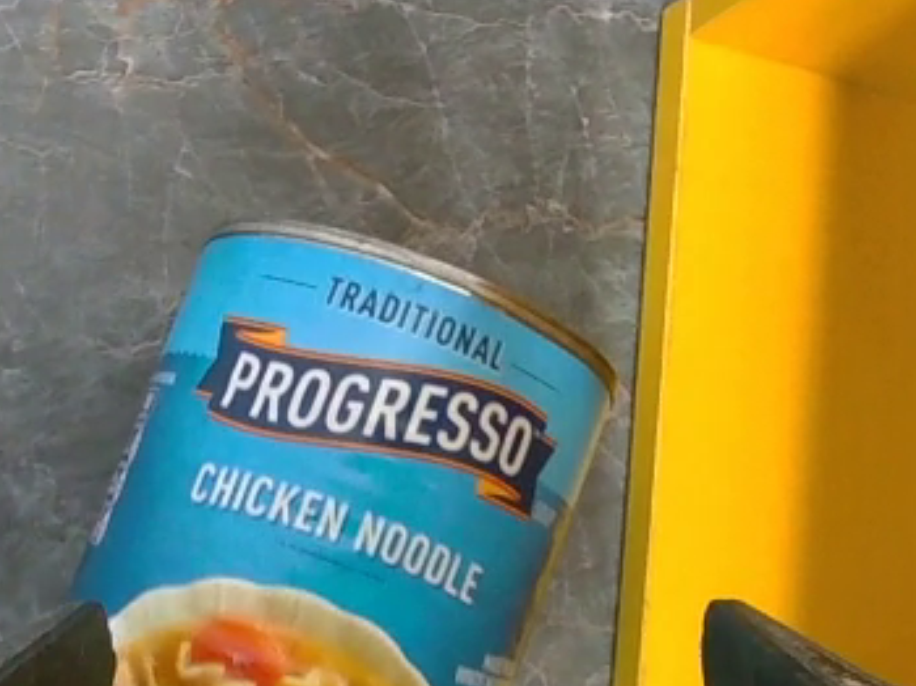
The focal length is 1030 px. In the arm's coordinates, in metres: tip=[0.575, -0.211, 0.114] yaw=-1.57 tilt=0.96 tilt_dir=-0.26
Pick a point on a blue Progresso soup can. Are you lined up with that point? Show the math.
Blue Progresso soup can: pixel (333, 524)
Spot straight below the gripper: (378, 608)
Error right in the image ≈ -0.006 m
Error up in the image ≈ 0.013 m
Image right, in the arm's axes = (cos(yaw), sin(yaw)) = (cos(-1.57), sin(-1.57)) = (0.001, -1.000)
Image up, in the arm's axes = (-sin(yaw), cos(yaw)) = (1.000, 0.001)
Move = error right * image right + error up * image up = -0.006 * (0.001, -1.000) + 0.013 * (1.000, 0.001) = (0.013, 0.006) m
Target = tip + move = (0.575, -0.211) + (0.013, 0.006) = (0.588, -0.205) m
Length of the move = sqrt(0.013^2 + 0.006^2) = 0.014 m
Lined up (within 0.02 m)? 0.014 < 0.02, so yes
